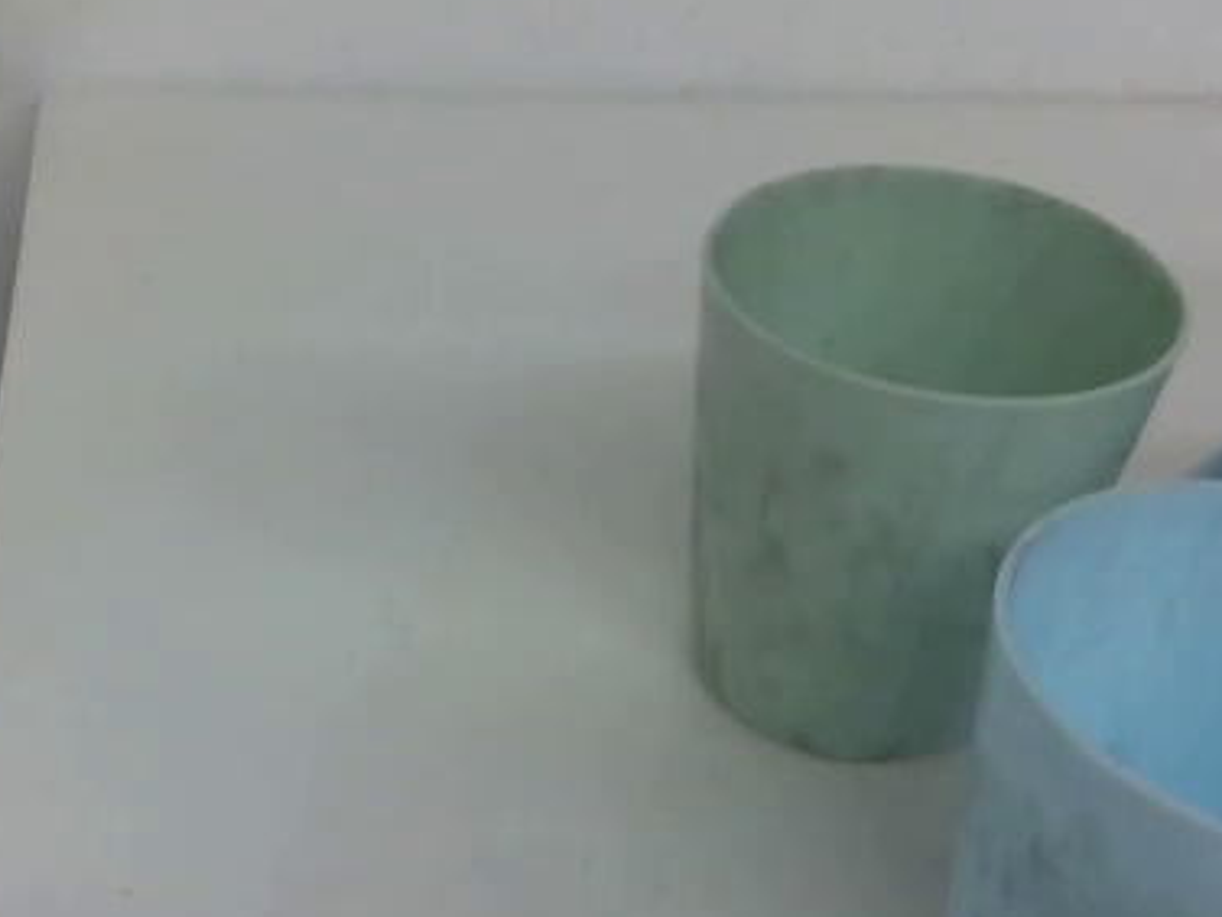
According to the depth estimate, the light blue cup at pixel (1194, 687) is 30.6 centimeters from the camera.
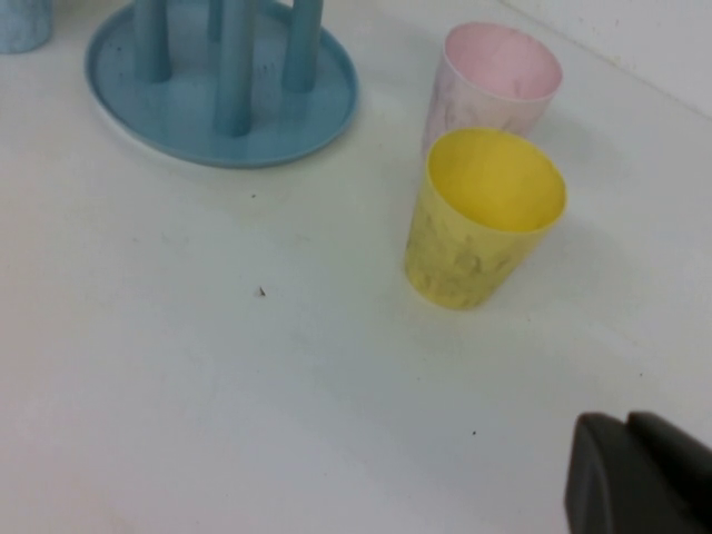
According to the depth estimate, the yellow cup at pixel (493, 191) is 39.7 centimeters from the camera.
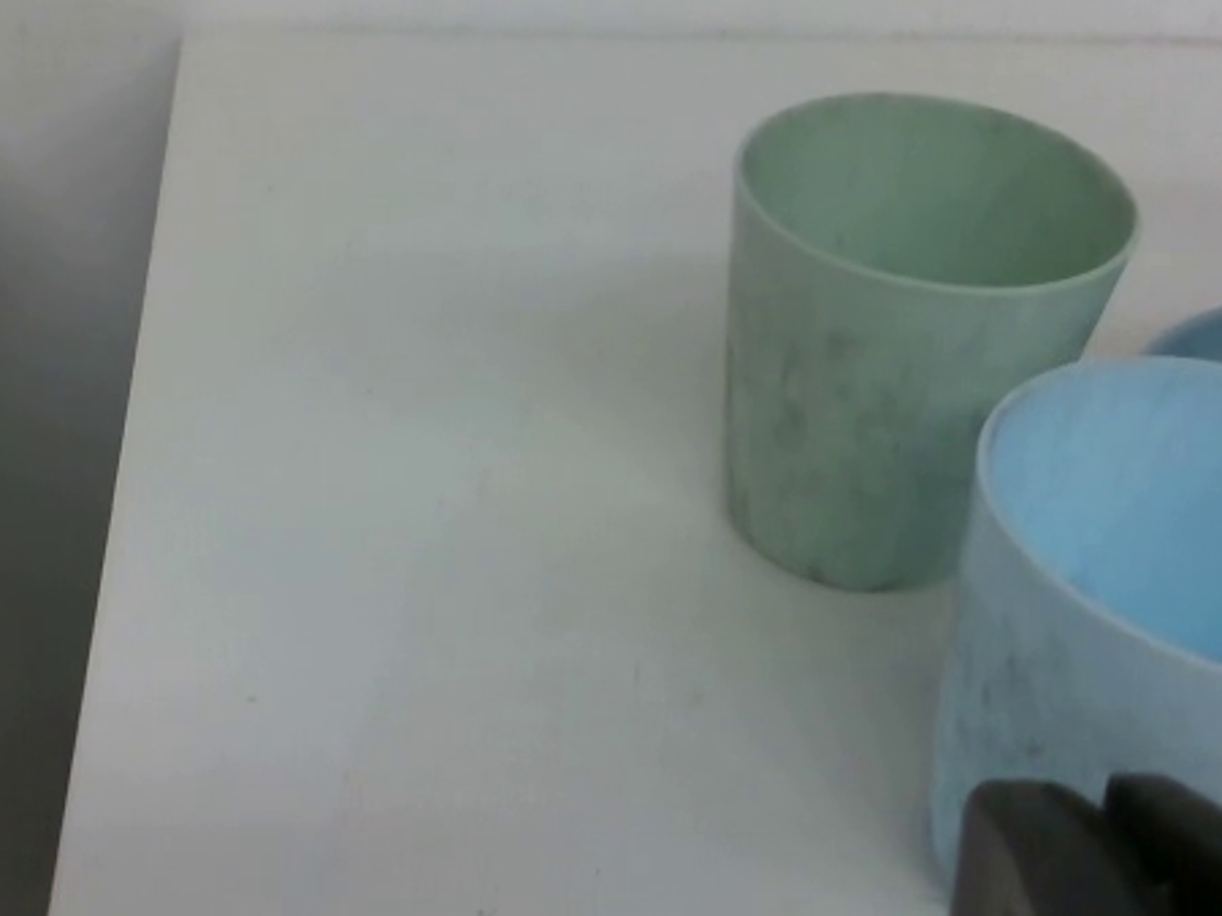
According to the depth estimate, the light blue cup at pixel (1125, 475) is 30.1 centimeters from the camera.
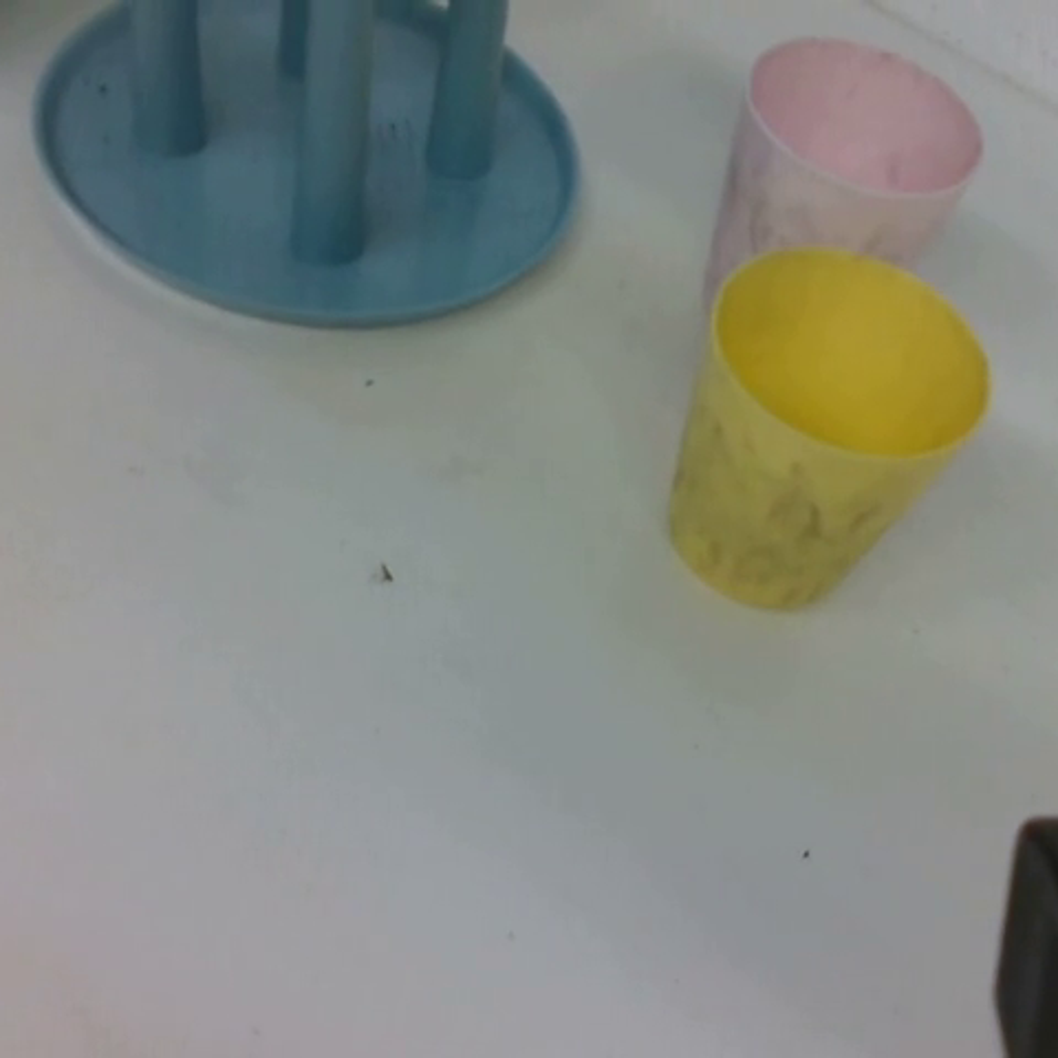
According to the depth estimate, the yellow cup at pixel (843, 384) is 39.8 centimeters from the camera.
